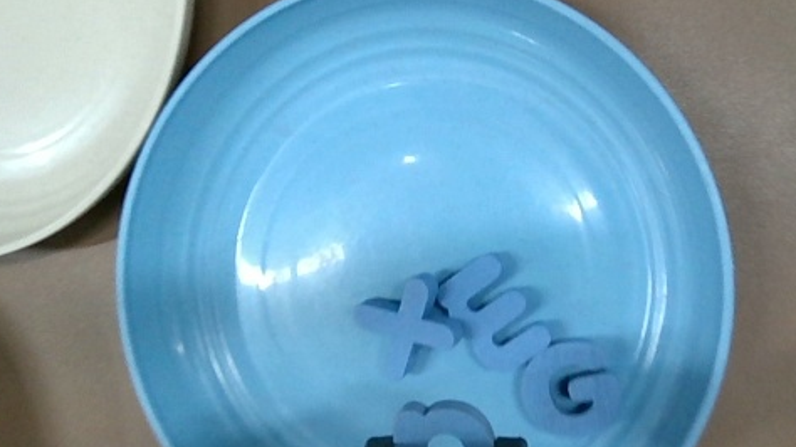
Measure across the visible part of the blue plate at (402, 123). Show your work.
True size: about 19.6 cm
Edges: (119, 258), (729, 249)
Size in the image = sqrt((729 - 119)^2 + (258 - 249)^2) = 610 px
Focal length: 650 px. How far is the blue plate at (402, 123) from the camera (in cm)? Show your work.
Depth = focal length * true size / size in the image = 650 * 19.6 / 610 = 20.9 cm
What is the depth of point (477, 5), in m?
0.20
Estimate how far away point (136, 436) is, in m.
0.25
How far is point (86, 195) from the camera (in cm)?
22.4
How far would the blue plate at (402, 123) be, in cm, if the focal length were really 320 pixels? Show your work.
Depth = focal length * true size / size in the image = 320 * 19.6 / 610 = 10.3 cm
